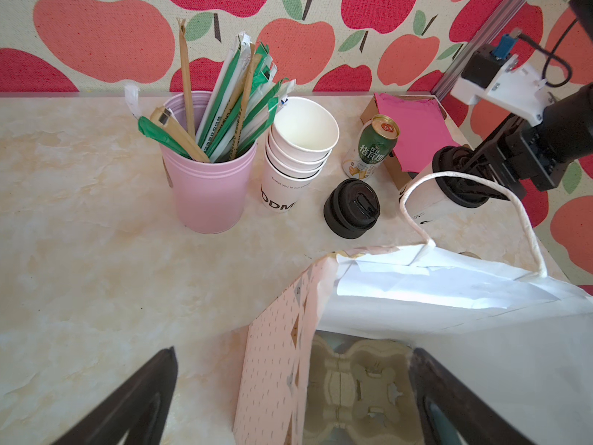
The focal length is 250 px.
(1) Depth-wise, which is further back, pixel (363, 372) or pixel (523, 164)?
Solution: Pixel (363, 372) is more distant.
(2) What's the spatial distance between pixel (410, 88) and pixel (235, 126)?
Solution: I get 702mm.
(3) Guess how far pixel (235, 126) is from the lens.
Solution: Its depth is about 295mm.
(4) What's the range from the camera to pixel (315, 276)?
Solution: I'd say 136mm.
(5) Is pixel (162, 298) nearer to the point the photo was taken from than pixel (410, 88)? Answer yes or no.
Solution: Yes
(6) How far does the camera sit from pixel (305, 166)?
Solution: The camera is 316mm from pixel (305, 166).
(7) Please compute the straight-line distance between pixel (315, 276) and pixel (162, 298).
Solution: About 276mm.
